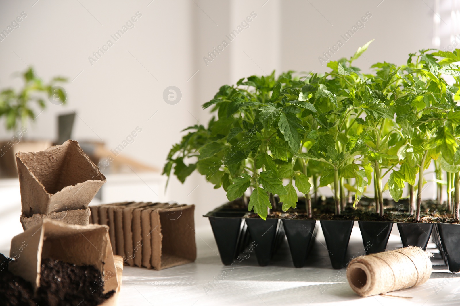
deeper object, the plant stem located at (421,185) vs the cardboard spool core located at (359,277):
plant stem
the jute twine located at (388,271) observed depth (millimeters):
518
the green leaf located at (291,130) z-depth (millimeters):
550
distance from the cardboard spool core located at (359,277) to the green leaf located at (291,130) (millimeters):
183
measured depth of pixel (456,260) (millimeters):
588
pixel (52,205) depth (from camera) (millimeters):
515
